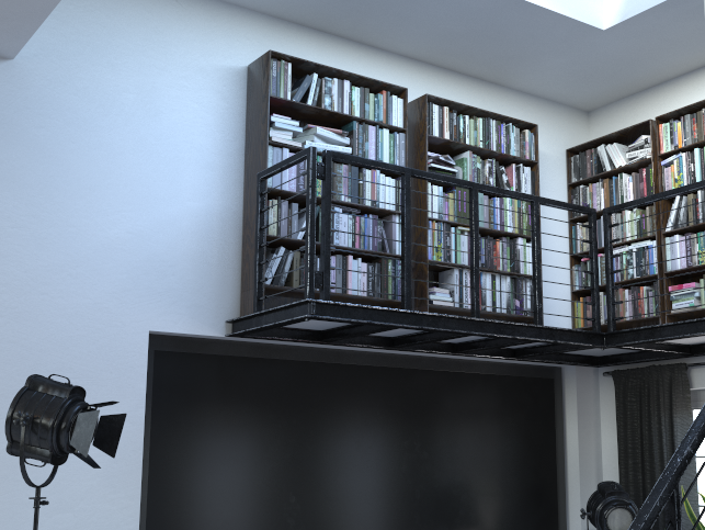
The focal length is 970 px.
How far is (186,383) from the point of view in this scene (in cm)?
573

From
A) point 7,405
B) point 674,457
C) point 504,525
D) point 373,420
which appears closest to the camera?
point 674,457

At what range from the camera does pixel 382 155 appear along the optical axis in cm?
631

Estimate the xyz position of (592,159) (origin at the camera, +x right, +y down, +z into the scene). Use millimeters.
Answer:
(1856, -815, 7419)

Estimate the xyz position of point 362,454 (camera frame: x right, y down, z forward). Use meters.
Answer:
(0.07, 1.23, 6.30)

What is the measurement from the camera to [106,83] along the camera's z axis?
5650 mm

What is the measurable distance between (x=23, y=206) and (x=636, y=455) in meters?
4.48

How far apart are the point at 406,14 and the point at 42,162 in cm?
245

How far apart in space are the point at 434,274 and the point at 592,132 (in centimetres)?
213

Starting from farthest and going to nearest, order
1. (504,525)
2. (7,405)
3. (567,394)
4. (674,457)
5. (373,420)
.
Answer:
(567,394)
(504,525)
(373,420)
(7,405)
(674,457)

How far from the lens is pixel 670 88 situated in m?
7.20

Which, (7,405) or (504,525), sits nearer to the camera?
(7,405)

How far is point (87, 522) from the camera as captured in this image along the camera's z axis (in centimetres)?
517

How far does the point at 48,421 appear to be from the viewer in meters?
4.40

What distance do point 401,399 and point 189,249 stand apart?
71.2 inches

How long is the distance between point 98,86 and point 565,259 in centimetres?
372

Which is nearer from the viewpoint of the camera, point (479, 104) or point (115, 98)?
point (115, 98)

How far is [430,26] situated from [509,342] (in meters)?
2.15

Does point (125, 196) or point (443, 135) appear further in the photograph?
point (443, 135)

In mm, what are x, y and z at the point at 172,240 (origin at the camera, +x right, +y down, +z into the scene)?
(-1036, -139, 5706)

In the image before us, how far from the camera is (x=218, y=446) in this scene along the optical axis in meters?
5.77

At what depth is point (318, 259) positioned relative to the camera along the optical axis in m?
5.92

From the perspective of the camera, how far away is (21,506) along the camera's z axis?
502 centimetres
